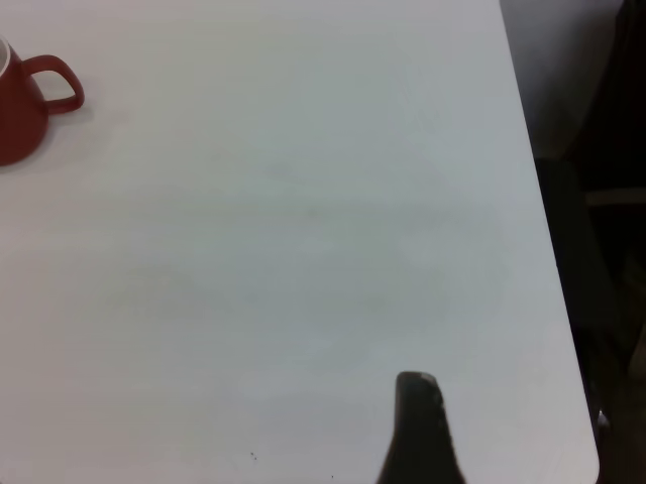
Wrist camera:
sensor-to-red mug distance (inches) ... 20
